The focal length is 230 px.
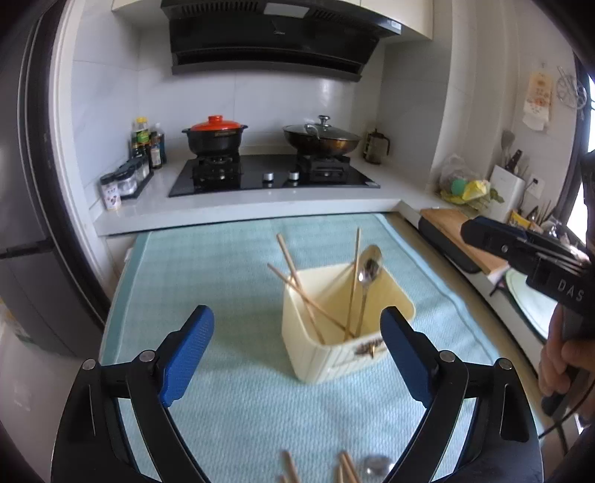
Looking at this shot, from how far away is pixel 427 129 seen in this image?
78.5cm

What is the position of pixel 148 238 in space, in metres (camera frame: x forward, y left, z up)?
(0.543, 0.408, 0.021)

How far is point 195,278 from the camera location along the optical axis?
1.495 feet

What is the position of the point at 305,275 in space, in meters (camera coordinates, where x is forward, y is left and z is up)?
(0.325, -0.014, -0.042)

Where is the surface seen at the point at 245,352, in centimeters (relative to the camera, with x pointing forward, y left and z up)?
(33.6, 8.1, -17.2)

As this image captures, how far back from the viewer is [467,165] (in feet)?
2.56

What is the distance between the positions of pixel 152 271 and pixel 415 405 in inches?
23.20

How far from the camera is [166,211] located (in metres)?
0.56

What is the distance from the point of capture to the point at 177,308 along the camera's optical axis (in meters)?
0.39

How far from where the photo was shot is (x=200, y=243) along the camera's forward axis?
548 mm

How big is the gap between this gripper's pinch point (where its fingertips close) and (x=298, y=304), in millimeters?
179

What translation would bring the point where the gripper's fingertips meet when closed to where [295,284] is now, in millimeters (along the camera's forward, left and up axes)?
(179, 0, -17)

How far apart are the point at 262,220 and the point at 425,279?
47.2cm

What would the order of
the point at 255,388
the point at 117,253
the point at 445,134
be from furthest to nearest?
the point at 445,134, the point at 117,253, the point at 255,388

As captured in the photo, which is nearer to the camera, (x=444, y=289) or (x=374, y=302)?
(x=374, y=302)

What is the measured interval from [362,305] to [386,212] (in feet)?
1.75

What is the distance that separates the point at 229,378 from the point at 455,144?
1144mm

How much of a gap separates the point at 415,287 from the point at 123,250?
842mm

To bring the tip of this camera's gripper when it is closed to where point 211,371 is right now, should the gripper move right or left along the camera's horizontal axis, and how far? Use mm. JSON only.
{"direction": "left", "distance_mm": 129}

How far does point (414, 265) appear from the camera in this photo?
558mm

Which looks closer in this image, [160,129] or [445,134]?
[445,134]

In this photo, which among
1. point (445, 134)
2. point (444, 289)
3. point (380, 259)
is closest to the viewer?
point (380, 259)

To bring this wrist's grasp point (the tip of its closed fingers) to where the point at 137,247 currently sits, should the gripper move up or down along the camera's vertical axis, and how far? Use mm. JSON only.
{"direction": "up", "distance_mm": 31}

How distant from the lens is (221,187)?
0.69m

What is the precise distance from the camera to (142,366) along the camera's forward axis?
0.206ft

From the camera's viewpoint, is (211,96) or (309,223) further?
(211,96)

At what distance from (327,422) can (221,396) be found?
156 mm
